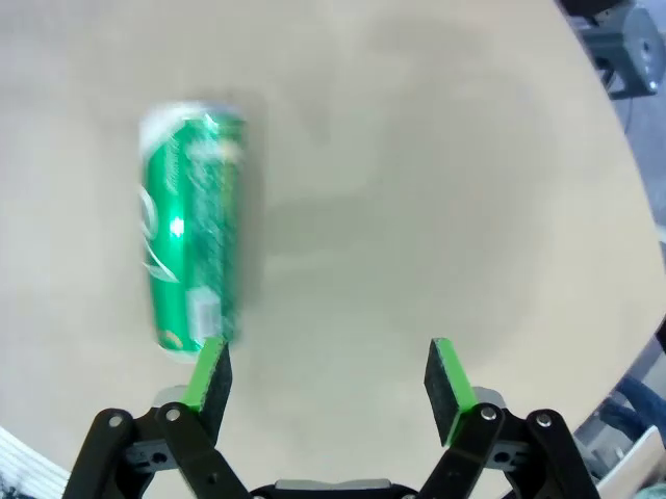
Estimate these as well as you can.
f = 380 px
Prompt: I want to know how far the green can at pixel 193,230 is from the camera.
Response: Approx. 169 millimeters

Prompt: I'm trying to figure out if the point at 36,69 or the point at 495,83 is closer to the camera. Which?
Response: The point at 36,69

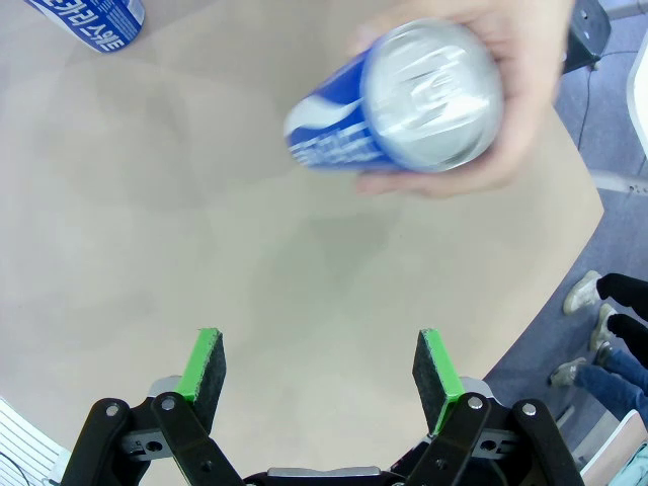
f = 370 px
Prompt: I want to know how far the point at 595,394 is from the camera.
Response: Approx. 1234 millimeters

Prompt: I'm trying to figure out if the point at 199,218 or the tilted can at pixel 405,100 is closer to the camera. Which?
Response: The tilted can at pixel 405,100

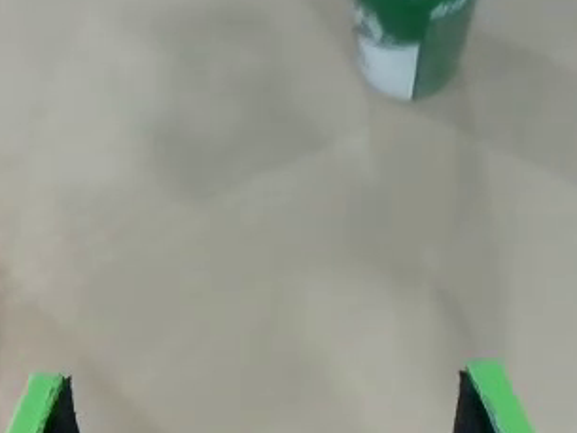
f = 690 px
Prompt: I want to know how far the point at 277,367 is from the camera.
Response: Approx. 335 millimeters

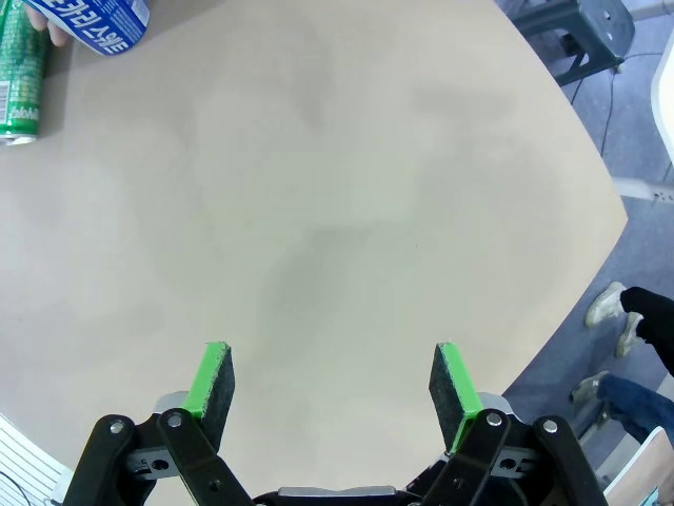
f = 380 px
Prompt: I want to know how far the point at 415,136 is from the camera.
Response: Approx. 274 millimeters

